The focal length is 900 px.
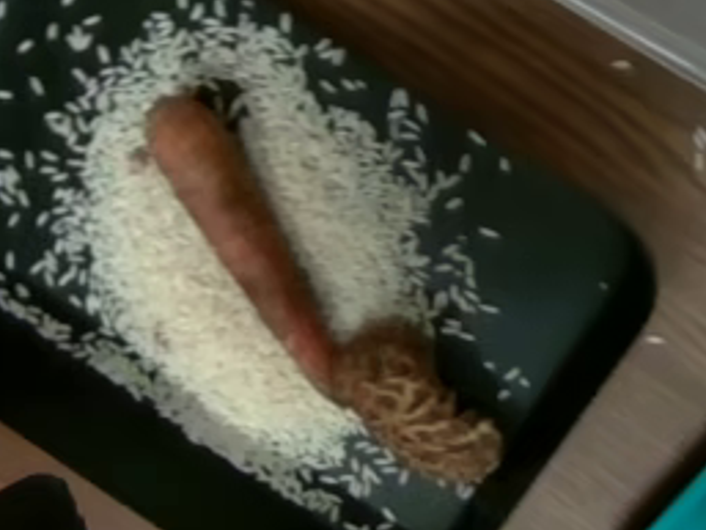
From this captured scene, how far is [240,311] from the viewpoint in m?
0.347

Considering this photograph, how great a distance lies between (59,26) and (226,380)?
0.146m

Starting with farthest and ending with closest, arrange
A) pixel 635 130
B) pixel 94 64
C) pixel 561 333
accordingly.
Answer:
pixel 94 64 → pixel 561 333 → pixel 635 130

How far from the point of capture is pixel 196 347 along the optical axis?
0.356m

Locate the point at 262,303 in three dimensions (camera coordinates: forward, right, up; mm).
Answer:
(327, -30, -13)

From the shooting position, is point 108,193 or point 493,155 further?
point 108,193

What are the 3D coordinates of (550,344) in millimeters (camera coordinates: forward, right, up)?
(317, 71, -29)

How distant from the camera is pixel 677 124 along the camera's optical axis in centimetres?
28.5

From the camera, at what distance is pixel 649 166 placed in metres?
0.292

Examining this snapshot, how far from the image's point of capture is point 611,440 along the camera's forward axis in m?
0.321

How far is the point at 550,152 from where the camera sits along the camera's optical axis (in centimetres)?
30.2

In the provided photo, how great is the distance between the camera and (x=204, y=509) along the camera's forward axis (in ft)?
1.184

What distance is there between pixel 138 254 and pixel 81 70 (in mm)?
72

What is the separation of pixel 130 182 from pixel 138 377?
7.9cm

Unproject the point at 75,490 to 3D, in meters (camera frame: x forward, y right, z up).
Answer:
(0.402, -0.113, -0.093)

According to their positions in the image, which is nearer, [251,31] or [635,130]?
[635,130]

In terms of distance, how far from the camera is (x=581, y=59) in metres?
0.291

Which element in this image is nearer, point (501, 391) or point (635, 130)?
point (635, 130)

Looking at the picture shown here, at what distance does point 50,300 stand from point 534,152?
0.202 m

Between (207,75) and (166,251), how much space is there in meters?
0.068

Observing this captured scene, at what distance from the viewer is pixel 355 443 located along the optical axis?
35.2 centimetres

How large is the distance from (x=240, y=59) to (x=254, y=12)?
0.057 ft

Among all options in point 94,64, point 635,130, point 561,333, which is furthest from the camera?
point 94,64
